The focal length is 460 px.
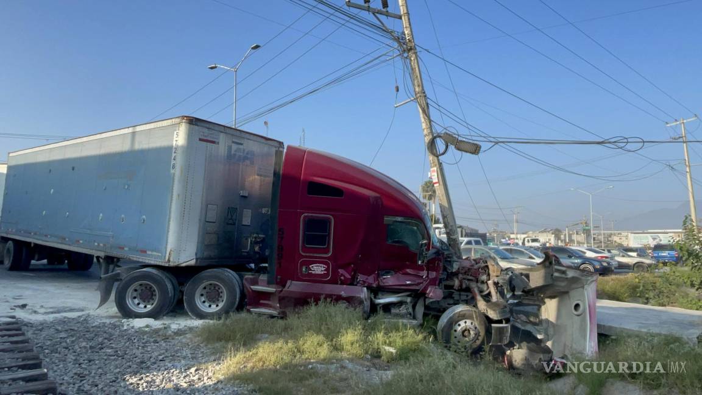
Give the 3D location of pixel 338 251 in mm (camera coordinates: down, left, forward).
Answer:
(1036, 240, 8773)

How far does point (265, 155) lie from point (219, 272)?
3014 mm

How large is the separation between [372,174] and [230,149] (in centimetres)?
322

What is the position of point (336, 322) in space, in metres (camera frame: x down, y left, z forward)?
(1.99, 0.23, 7.26)

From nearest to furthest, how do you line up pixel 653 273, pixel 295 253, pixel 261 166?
1. pixel 295 253
2. pixel 261 166
3. pixel 653 273

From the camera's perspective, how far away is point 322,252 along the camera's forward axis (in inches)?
346

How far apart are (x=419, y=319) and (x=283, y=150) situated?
13.9 feet

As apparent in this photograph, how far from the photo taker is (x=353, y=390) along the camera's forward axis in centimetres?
523

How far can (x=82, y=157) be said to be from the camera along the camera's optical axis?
12219mm

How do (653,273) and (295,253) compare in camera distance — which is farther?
(653,273)

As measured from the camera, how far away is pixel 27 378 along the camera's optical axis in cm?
496

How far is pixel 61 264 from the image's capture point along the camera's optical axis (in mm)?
17828

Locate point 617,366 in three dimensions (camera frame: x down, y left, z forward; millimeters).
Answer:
(2107, -3321, 5691)

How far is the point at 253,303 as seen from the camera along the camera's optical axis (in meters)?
8.91

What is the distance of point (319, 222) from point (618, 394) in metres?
5.44

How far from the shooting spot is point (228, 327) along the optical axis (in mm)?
7605

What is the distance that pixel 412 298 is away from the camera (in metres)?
8.76

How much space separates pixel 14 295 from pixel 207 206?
6393 mm

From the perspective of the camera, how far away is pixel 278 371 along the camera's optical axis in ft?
18.9

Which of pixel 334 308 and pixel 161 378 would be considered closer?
pixel 161 378

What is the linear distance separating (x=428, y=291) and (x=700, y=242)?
8.84m

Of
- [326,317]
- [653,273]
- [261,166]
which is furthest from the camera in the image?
[653,273]
